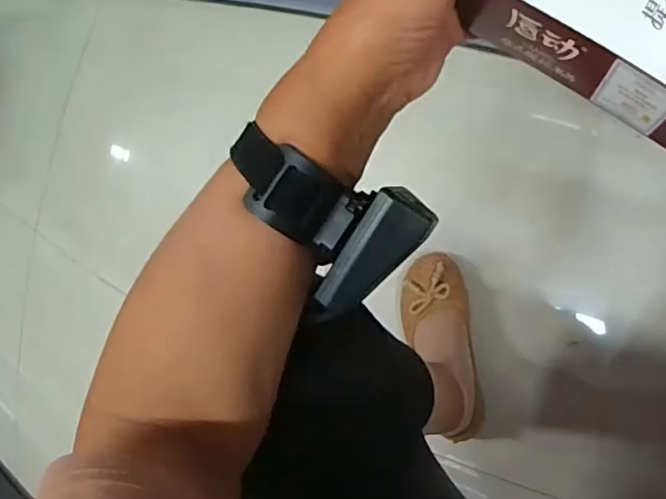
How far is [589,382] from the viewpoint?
2.208 feet

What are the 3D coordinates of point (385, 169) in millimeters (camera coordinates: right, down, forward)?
(78, -120, 848)

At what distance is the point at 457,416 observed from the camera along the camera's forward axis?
675 mm

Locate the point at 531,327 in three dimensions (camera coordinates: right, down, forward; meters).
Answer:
(0.257, 0.105, 0.712)

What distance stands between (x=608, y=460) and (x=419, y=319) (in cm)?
31.2

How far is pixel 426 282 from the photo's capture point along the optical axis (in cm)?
74.5

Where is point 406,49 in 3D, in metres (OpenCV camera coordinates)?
(0.032, -0.093, 0.253)

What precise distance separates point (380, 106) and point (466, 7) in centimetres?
8.9

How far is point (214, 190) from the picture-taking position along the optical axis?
0.27m

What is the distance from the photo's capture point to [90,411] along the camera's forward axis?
0.28m

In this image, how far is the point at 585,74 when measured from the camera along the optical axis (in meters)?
0.26

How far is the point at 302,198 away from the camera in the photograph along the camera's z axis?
0.27 m

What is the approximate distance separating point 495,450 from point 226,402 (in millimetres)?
566

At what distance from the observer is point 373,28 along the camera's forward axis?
0.24m

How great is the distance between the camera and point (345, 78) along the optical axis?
252 mm
